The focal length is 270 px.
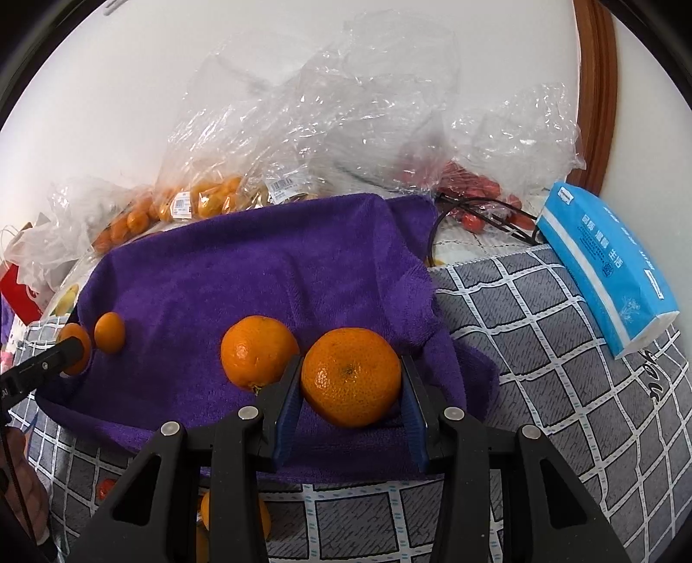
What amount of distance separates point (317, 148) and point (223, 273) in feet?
0.48

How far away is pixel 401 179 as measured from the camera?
0.25 m

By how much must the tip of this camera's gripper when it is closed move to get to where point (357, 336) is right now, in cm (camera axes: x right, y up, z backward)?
(0.1, 2.0, 2.3)

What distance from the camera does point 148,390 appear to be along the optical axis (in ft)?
0.46

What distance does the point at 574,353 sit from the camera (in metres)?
0.13

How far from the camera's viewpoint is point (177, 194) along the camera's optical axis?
0.994 ft

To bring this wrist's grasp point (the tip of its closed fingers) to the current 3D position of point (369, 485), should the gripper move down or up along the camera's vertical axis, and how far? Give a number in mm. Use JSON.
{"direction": "down", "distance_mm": 56}

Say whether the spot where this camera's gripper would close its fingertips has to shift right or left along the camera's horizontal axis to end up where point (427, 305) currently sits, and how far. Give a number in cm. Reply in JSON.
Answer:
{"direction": "right", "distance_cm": 3.5}

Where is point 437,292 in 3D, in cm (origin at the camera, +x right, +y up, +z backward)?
(6.3, 0.2, -18.7)

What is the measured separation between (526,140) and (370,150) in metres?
0.21

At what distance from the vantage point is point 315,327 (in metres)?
0.17

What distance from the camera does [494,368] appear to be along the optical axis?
12.6 centimetres

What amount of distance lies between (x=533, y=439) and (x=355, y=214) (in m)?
0.21

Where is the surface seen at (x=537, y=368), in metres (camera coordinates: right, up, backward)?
(0.119, -0.047, -0.136)

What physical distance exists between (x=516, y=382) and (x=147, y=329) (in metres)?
0.27

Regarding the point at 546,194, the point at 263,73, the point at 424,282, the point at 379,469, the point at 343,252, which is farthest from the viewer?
the point at 546,194

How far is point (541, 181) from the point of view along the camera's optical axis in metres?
0.28

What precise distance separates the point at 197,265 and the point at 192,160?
17.1 cm

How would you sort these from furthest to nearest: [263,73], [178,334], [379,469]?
1. [263,73]
2. [178,334]
3. [379,469]

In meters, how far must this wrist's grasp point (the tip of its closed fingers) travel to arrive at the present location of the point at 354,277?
0.09

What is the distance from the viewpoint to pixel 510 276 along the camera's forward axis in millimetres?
184

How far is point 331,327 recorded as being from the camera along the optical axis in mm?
170

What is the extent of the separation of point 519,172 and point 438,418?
324 mm

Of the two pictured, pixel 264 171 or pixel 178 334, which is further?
pixel 264 171

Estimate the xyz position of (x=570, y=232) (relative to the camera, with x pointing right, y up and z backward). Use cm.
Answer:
(18.8, 5.4, -16.8)

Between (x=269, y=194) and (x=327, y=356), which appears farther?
(x=269, y=194)

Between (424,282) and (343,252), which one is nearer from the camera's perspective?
(424,282)
